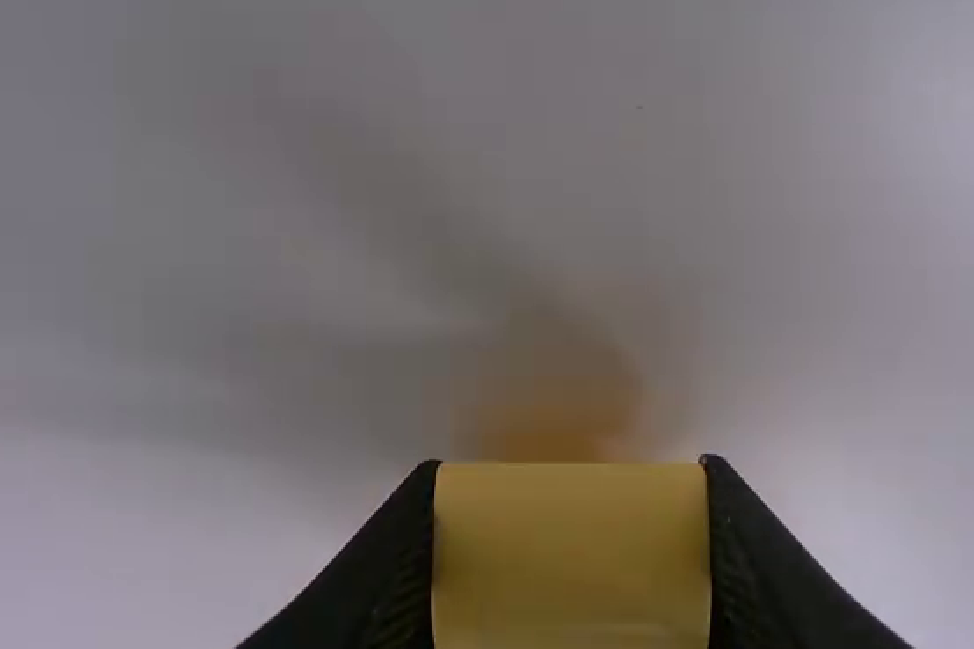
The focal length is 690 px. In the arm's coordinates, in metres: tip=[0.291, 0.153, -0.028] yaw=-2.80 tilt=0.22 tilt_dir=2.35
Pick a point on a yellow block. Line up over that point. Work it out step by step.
Yellow block: pixel (559, 560)
Where the gripper would land: (569, 496)
Gap right in the picture ≈ -0.003 m
Gap up in the picture ≈ 0.007 m, after correcting for the viewing angle (in raw pixels, the point is below the landing spot)
Picture right, in the arm's axes = (cos(yaw), sin(yaw)) = (cos(-2.80), sin(-2.80)) = (-0.942, -0.335)
Picture up, in the arm's axes = (-sin(yaw), cos(yaw)) = (0.335, -0.942)
Move = gap right · picture right + gap up · picture up = -0.003 · (-0.942, -0.335) + 0.007 · (0.335, -0.942) = (0.005, -0.006) m
New position = tip + move = (0.291, 0.153) + (0.005, -0.006) = (0.296, 0.147) m
Length of the move = √(0.005² + (-0.006)²) = 0.008 m
Lined up before the move (within 0.02 m)? 0.008 < 0.02, so yes
